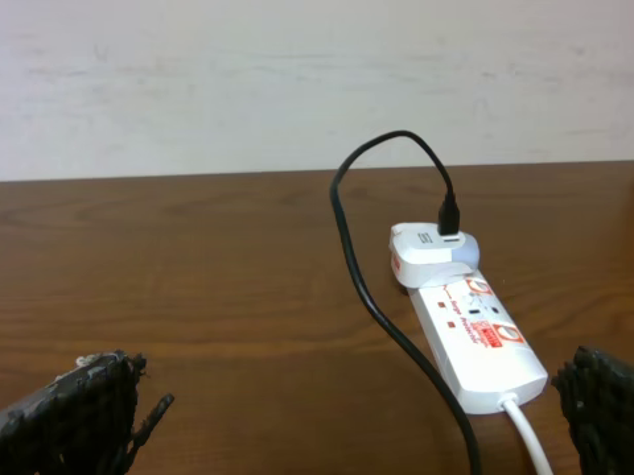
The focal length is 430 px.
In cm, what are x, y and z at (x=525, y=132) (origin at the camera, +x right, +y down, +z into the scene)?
(31.2, -15.8, 62.2)

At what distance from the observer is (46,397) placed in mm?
74

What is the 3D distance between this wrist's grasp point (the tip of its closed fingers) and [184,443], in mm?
214

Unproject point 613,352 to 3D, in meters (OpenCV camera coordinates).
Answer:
(0.230, 0.089, 0.316)

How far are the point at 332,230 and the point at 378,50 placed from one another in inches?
9.96

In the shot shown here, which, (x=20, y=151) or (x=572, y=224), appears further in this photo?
(x=20, y=151)

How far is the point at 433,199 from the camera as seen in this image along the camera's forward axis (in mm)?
531

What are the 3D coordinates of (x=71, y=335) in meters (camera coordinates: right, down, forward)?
(-0.195, 0.078, 0.352)

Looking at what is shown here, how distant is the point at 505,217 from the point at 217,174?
0.39 m

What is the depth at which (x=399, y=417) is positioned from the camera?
0.900ft

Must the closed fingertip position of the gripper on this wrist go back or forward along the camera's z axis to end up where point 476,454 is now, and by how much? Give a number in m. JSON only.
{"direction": "forward", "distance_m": 0.153}

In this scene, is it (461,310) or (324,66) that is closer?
(461,310)

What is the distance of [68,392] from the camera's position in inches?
3.06

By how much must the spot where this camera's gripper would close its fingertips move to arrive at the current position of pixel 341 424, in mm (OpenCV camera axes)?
(11, 85, 178)

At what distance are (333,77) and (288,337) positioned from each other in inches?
14.53

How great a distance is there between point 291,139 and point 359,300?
1.015 feet

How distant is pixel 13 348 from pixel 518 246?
46.8 cm

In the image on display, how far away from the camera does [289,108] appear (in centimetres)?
58.2

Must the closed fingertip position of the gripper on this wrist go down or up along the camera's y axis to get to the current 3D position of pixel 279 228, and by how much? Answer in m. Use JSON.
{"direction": "up", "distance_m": 0.044}

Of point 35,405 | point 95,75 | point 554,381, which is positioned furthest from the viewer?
point 95,75

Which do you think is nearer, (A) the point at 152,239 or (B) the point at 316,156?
(A) the point at 152,239

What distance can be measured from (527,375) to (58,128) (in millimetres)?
608

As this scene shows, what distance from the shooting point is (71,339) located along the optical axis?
34.8cm

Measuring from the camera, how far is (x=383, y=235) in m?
0.46

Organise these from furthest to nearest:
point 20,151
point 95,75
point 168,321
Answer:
point 20,151, point 95,75, point 168,321

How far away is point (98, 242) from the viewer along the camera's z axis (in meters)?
0.47

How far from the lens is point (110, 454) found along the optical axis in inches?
3.47
